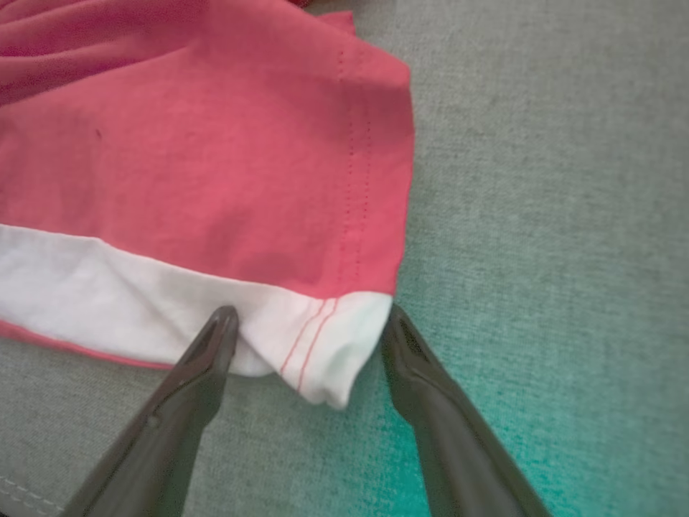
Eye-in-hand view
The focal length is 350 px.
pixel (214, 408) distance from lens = 79 mm
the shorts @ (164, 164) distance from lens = 106 mm
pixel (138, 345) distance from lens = 103 mm
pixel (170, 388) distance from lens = 70 mm
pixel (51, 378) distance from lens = 105 mm
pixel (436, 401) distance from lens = 73 mm
